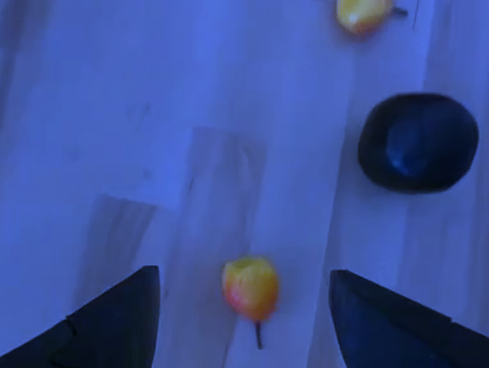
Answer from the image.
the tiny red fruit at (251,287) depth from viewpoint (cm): 20
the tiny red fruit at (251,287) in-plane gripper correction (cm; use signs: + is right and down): (1, 5)
